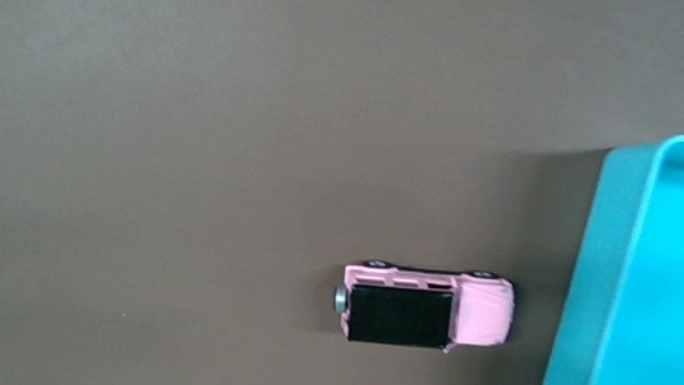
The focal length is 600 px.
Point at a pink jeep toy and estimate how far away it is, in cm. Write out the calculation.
Pixel: (390, 304)
Edge pixels: (335, 296), (512, 314)
Size in pixels = sqrt((512 - 335)^2 + (314 - 296)^2) = 178 px
Real size ≈ 12.0 cm
Distance = focal length * real size / size in pixels = 600 * 12.0 / 178 = 40.4 cm
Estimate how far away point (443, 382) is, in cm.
43.9
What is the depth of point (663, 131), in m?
0.398
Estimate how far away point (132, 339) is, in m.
0.441
